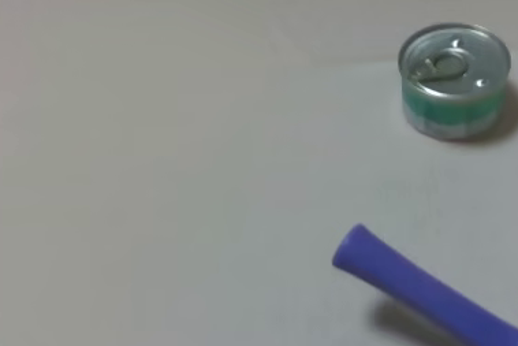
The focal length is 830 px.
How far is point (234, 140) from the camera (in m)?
0.491
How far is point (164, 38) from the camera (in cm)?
54.4
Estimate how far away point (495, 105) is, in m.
0.474
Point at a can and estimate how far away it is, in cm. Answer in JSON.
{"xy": [454, 64], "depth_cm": 47.8}
